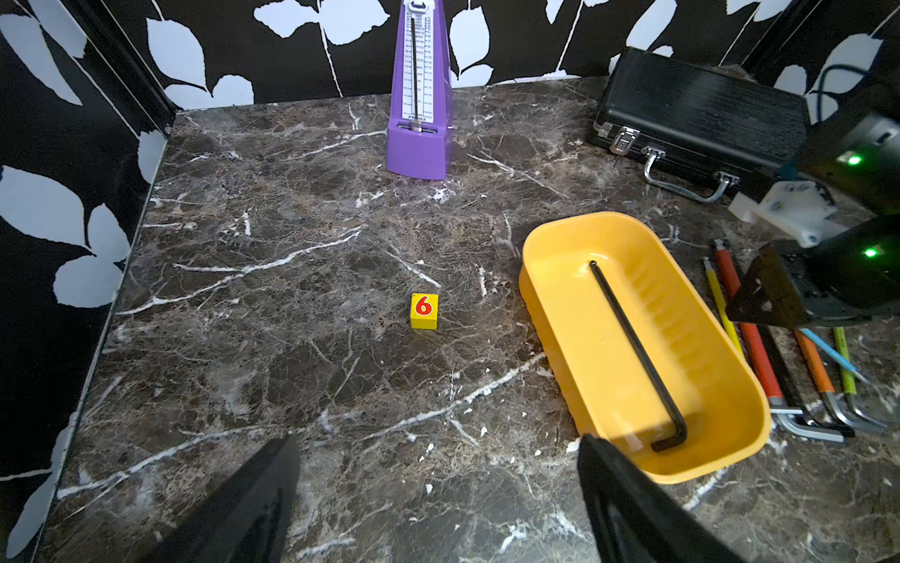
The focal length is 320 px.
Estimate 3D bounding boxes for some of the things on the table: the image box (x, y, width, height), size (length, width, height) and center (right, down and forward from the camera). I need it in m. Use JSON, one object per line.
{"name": "yellow number cube", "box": [410, 293, 28, 37], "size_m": [0.031, 0.027, 0.029], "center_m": [-0.027, 0.033, 0.352]}

